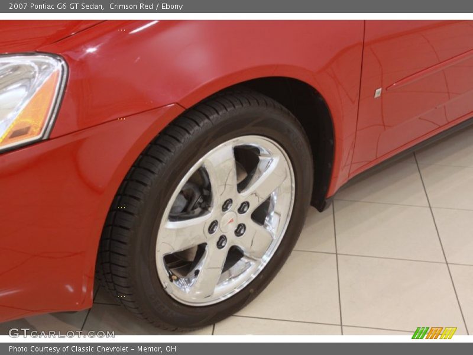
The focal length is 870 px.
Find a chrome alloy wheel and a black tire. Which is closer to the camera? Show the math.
Chrome alloy wheel: at (224, 220), depth ≈ 221.6 cm
Black tire: at (155, 194), depth ≈ 198.9 cm
Compare the depths: 198.9 < 221.6
Answer: black tire
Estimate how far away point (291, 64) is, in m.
2.062
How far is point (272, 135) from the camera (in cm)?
217.3
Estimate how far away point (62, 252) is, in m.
1.950
